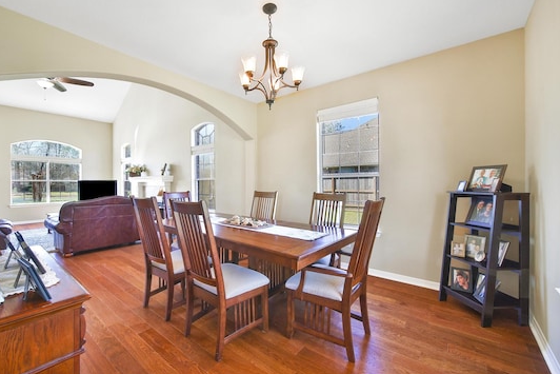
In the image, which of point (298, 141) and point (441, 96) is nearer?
point (441, 96)

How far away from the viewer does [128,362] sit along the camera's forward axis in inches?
65.6

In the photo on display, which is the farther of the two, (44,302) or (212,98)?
(212,98)

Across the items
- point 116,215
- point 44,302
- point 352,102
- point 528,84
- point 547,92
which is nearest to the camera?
point 44,302

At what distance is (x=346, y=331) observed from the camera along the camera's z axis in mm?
1770

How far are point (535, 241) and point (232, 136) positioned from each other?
4.11m

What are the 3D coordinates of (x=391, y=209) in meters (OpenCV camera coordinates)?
(1.31, 0.26, 3.24)

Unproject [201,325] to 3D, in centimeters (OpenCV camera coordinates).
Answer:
(-67, 116, 215)

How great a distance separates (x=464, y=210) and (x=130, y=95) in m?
8.33

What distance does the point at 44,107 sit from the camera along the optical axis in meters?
6.60

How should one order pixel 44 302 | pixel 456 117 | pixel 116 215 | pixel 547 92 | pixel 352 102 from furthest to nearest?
1. pixel 116 215
2. pixel 352 102
3. pixel 456 117
4. pixel 547 92
5. pixel 44 302

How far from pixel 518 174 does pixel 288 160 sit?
102 inches

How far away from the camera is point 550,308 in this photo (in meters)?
1.90

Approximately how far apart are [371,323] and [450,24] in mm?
2738

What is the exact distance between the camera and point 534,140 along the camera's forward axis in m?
2.27

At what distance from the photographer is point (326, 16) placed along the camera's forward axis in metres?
2.26

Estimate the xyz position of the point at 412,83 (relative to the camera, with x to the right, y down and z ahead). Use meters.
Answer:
(1.49, -1.19, 3.07)

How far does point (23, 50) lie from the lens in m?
2.07

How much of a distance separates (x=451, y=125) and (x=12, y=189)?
9.70 m

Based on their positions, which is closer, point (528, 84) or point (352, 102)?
point (528, 84)

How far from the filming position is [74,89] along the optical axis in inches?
240

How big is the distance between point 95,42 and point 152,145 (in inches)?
173

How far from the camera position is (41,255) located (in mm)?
1442
